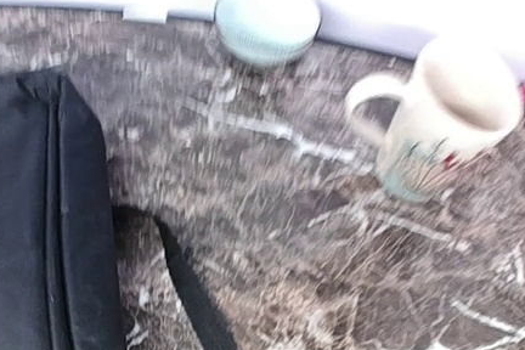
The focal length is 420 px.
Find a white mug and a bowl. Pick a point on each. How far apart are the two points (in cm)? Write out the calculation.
White mug: pixel (441, 117), depth ≈ 25.8 cm
Bowl: pixel (267, 21), depth ≈ 42.8 cm
Offset in the image plane ≈ 15.8 cm
Depth offset = 42.8 − 25.8 = 17.0 cm
Straight-line distance = √(offset in the image plane² + depth offset²) = √(15.8² + 17.0²) = 23.2 cm
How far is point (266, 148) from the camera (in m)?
0.404
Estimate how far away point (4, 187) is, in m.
0.288
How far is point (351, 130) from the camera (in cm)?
41.0
